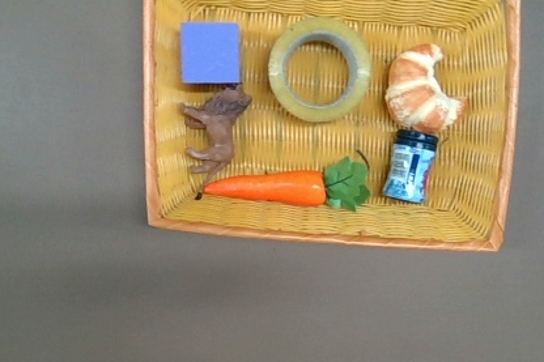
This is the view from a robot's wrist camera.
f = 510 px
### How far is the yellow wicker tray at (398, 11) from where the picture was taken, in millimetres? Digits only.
561

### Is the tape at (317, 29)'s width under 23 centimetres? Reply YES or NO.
YES

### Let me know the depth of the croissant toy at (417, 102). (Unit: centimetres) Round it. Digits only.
55

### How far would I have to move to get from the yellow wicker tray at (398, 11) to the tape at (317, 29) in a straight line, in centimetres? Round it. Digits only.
10

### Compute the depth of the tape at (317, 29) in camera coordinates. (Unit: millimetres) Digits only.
541

